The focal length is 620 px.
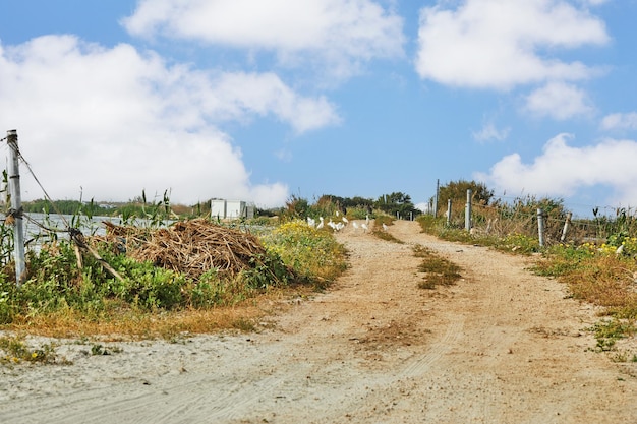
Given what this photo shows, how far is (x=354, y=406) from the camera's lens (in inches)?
183

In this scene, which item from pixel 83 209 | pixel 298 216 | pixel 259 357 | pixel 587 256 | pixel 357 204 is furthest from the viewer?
pixel 357 204

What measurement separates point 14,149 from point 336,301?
5.09m

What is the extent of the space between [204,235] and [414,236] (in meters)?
14.5

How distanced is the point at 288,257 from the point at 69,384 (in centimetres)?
803

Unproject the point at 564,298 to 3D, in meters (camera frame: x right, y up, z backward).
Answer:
(3.98, -1.40, -10.07)

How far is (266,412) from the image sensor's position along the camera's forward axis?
4.43m

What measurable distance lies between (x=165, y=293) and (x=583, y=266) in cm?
811

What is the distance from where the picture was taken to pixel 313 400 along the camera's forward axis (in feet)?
15.5

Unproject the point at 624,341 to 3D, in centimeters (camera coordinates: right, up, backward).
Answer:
(345, -146, -703)

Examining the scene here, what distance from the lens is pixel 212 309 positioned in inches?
330

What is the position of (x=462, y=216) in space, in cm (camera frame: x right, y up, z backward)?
(663, -19, -2866)

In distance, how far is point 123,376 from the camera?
16.9 ft

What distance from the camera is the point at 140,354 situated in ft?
19.2

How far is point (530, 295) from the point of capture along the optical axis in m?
10.5

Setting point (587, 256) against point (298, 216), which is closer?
point (587, 256)

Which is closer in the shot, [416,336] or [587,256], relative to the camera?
[416,336]

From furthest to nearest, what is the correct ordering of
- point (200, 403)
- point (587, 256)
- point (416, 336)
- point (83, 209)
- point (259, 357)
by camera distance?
point (587, 256), point (83, 209), point (416, 336), point (259, 357), point (200, 403)

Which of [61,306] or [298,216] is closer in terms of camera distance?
[61,306]

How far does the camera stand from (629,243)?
1361 centimetres

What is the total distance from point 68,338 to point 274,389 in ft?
8.59

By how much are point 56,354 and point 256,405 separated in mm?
2181

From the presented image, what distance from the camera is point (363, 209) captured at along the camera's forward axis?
1786 inches
